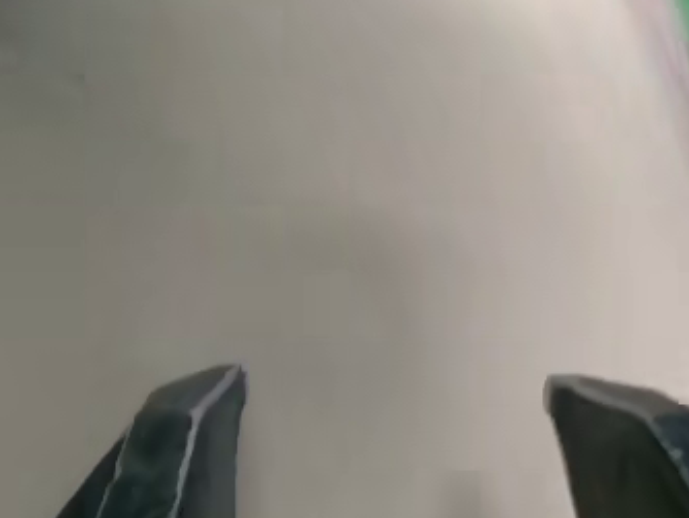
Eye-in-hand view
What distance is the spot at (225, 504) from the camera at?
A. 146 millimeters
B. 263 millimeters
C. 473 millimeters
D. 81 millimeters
D.

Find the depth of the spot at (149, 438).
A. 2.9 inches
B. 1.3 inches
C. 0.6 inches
A.

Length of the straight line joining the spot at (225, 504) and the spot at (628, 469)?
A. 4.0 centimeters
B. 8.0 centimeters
A.

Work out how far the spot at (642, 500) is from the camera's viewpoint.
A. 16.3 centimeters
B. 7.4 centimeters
B.

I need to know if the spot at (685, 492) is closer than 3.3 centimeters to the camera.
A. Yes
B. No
B.

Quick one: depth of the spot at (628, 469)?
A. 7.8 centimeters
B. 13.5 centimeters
A.

